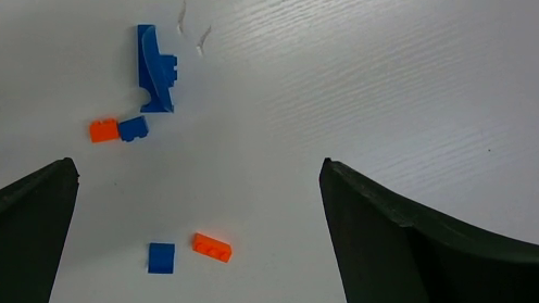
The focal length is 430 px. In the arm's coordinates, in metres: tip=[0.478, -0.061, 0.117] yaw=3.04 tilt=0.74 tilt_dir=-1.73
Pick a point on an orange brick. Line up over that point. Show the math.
Orange brick: at (205, 245)
Going straight down, the gripper lands at: (193, 124)
Error right in the image ~ 0.007 m
Error up in the image ~ -0.076 m
Image right, in the arm's axes = (cos(yaw), sin(yaw)) = (cos(3.04), sin(3.04)) = (-0.995, 0.101)
Image up, in the arm's axes = (-sin(yaw), cos(yaw)) = (-0.101, -0.995)
Move = error right * image right + error up * image up = 0.007 * (-0.995, 0.101) + (-0.076) * (-0.101, -0.995) = (0.001, 0.076) m
New position = tip + move = (0.478, -0.061) + (0.001, 0.076) = (0.479, 0.015) m
Length of the move = sqrt(0.001**2 + 0.076**2) = 0.076 m
Already lined up (within 0.02 m)? 0.076 >= 0.02, so no
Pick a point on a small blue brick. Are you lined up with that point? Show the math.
Small blue brick: at (162, 252)
Going straight down, the gripper lands at: (193, 124)
Error right in the image ~ -0.021 m
Error up in the image ~ -0.081 m
Image right, in the arm's axes = (cos(yaw), sin(yaw)) = (cos(3.04), sin(3.04)) = (-0.995, 0.101)
Image up, in the arm's axes = (-sin(yaw), cos(yaw)) = (-0.101, -0.995)
Move = error right * image right + error up * image up = -0.021 * (-0.995, 0.101) + (-0.081) * (-0.101, -0.995) = (0.029, 0.078) m
New position = tip + move = (0.478, -0.061) + (0.029, 0.078) = (0.507, 0.017) m
Length of the move = sqrt(0.029**2 + 0.078**2) = 0.083 m
Lined up (within 0.02 m)? 0.083 >= 0.02, so no
